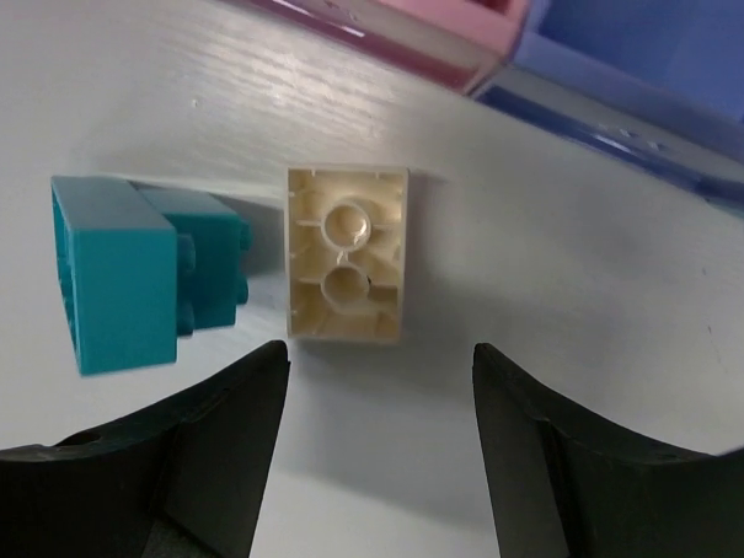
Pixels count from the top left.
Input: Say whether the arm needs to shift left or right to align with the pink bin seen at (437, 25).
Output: right
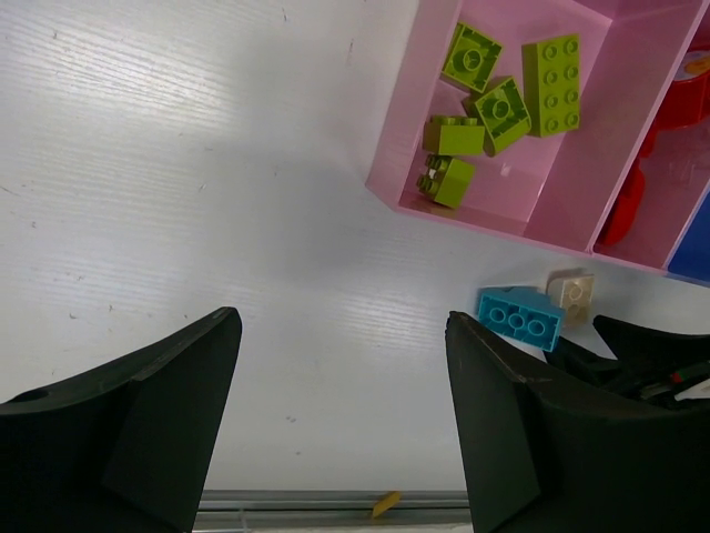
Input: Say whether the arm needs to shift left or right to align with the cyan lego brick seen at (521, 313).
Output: right
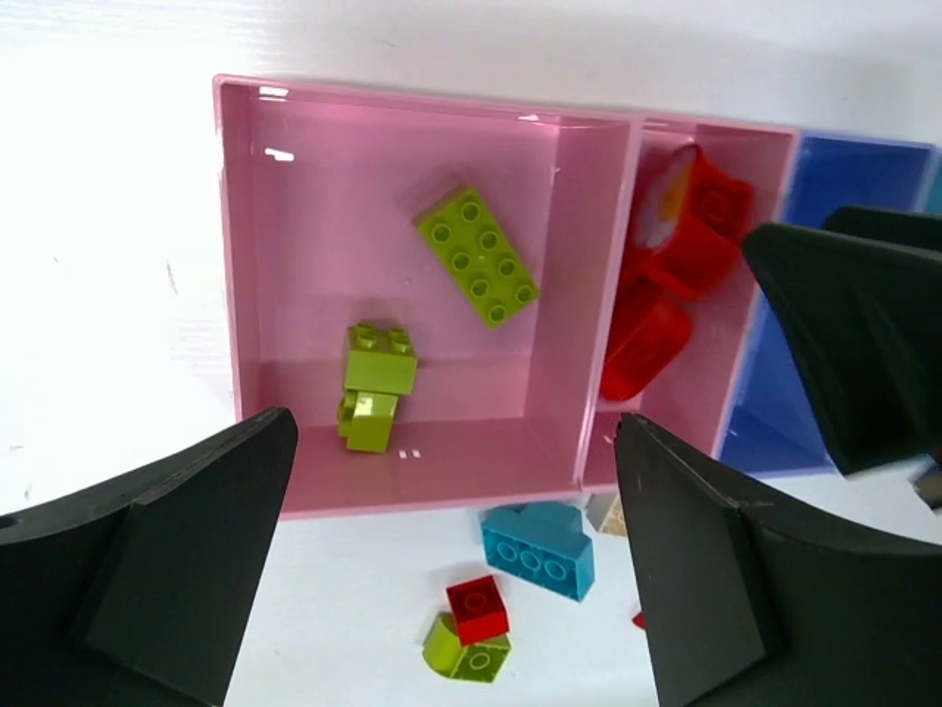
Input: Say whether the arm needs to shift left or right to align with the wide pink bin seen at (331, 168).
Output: left
